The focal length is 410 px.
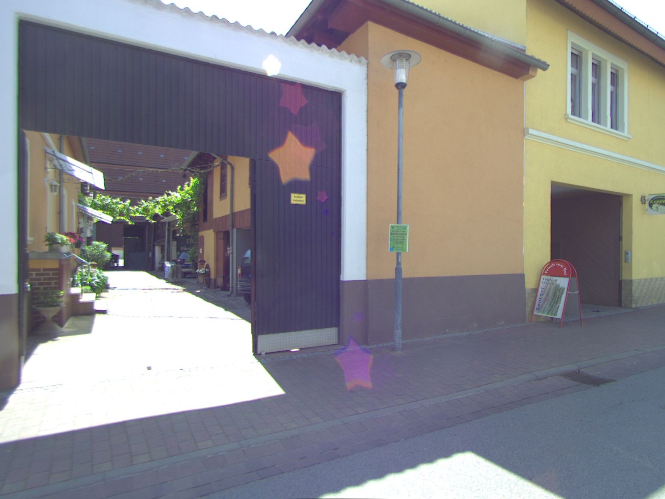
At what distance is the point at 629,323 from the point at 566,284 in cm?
296

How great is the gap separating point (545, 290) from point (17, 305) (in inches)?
377

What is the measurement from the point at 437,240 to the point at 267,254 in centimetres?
339

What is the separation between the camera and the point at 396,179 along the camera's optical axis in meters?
6.37

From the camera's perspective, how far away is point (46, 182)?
9300 mm

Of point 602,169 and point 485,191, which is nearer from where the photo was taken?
point 485,191

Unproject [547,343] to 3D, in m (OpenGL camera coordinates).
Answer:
(4.29, -1.81, -8.10)

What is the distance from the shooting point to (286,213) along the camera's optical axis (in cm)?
627

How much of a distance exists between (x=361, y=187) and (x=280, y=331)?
259cm

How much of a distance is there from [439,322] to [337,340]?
2.16m

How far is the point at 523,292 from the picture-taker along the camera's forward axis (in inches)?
358

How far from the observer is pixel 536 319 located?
9.18 metres

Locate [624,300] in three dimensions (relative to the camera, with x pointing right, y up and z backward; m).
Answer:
(8.82, -1.48, -12.22)

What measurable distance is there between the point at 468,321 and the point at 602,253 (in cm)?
754

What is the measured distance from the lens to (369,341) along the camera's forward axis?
676 cm

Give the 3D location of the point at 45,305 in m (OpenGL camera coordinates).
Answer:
(-5.28, -0.99, -7.60)

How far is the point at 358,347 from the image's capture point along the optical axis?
6.73 metres

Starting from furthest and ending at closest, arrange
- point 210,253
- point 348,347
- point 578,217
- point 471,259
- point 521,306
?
1. point 210,253
2. point 578,217
3. point 521,306
4. point 471,259
5. point 348,347

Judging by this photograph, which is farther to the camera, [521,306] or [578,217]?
[578,217]

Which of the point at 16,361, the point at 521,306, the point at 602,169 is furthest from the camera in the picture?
the point at 602,169

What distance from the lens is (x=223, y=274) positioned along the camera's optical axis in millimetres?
16547

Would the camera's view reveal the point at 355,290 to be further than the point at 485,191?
No

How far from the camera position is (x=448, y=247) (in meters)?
7.88
